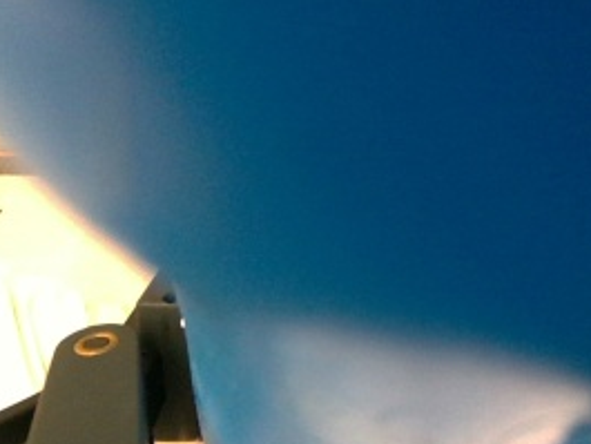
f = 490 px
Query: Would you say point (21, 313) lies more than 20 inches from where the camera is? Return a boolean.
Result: False
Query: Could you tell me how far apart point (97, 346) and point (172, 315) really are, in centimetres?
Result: 1.3 centimetres
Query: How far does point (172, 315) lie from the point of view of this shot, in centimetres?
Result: 8.2 centimetres
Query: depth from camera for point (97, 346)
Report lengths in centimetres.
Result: 7.6 centimetres
